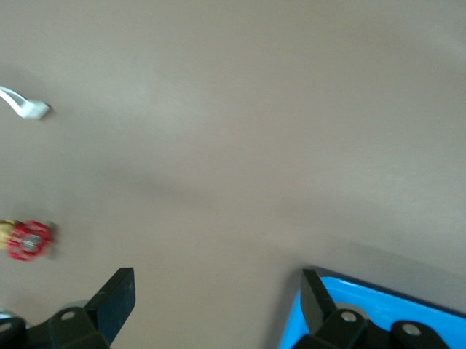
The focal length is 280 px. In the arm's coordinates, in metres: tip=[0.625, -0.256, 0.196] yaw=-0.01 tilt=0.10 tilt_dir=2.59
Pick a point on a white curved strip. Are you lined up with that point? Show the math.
White curved strip: at (28, 109)
Spot straight below the gripper: (240, 220)
Gap right in the picture ≈ -0.266 m
Gap up in the picture ≈ 0.147 m
Picture right, in the arm's axes = (cos(yaw), sin(yaw)) = (cos(-0.01), sin(-0.01)) = (1.000, -0.010)
Picture up, in the arm's axes = (-sin(yaw), cos(yaw)) = (0.010, 1.000)
Move = gap right · picture right + gap up · picture up = -0.266 · (1.000, -0.010) + 0.147 · (0.010, 1.000) = (-0.265, 0.150) m
Target = tip + move = (0.625, -0.256) + (-0.265, 0.150) = (0.360, -0.106) m
Distance to move = √((-0.265)² + 0.150²) = 0.305 m
Lined up (within 0.02 m)? 0.305 ≥ 0.02, so no
